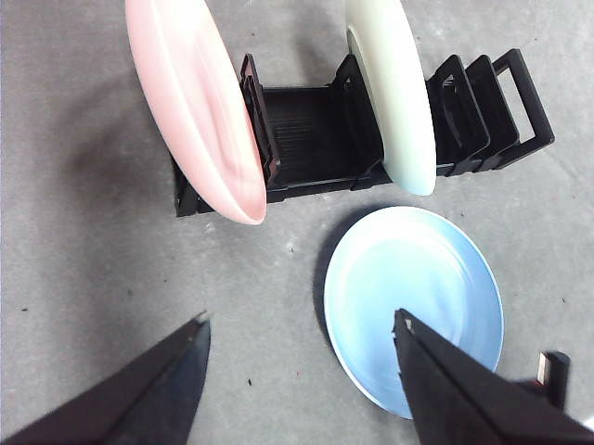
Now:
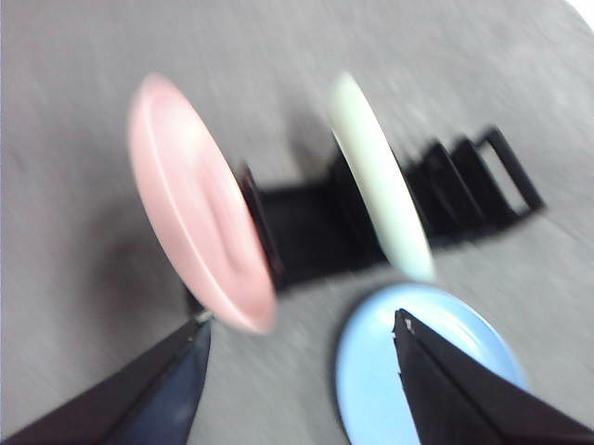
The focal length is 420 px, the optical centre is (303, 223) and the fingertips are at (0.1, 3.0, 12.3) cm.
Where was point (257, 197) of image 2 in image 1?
[259, 94]
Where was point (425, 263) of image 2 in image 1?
[430, 186]
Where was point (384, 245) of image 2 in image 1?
[390, 163]
